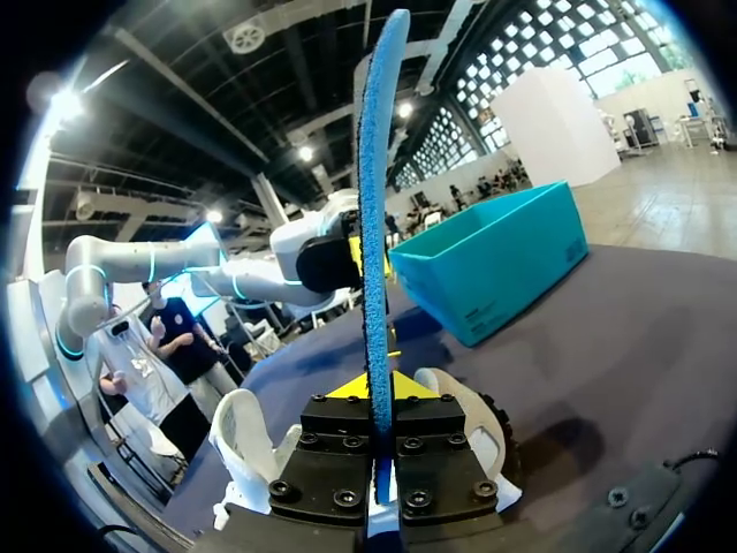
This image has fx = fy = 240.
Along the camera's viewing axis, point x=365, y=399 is 0.087 metres out.
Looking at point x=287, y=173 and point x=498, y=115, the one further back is point x=287, y=173.
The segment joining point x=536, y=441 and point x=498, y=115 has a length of 6.577 metres.
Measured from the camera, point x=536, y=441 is 0.137 metres away.
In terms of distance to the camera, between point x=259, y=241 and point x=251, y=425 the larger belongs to point x=259, y=241.
